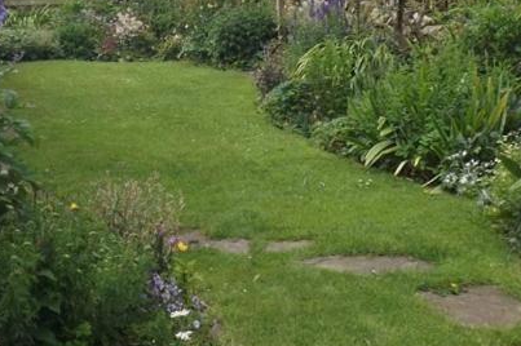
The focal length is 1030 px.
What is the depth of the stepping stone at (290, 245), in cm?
638.5
